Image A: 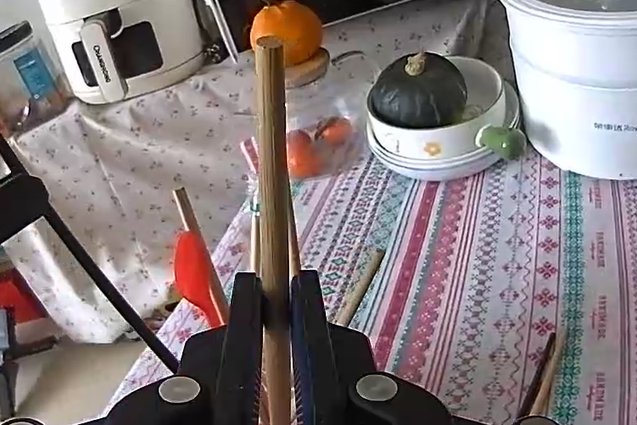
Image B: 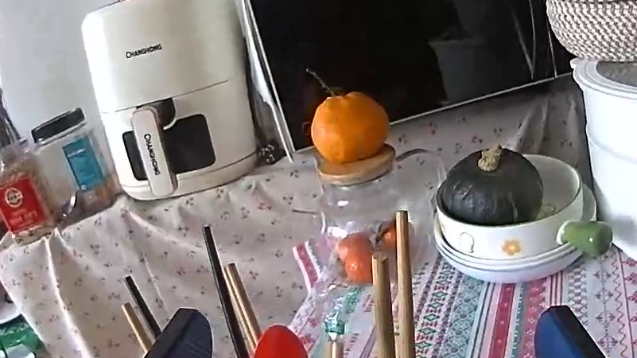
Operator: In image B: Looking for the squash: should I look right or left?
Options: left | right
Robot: right
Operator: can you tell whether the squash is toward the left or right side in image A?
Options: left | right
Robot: right
